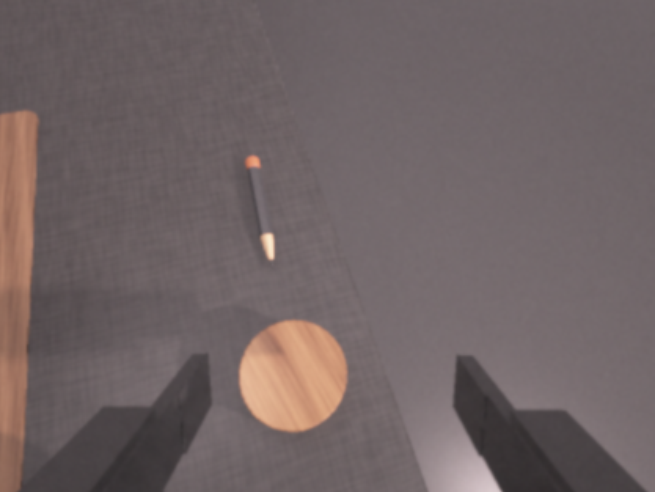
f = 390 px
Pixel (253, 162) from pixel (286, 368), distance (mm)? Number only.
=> 154
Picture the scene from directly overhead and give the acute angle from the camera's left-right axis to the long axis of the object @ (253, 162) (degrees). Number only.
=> 77
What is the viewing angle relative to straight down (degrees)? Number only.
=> 27
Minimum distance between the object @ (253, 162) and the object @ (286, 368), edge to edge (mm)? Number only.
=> 43
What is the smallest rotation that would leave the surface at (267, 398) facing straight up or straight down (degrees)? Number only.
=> 0
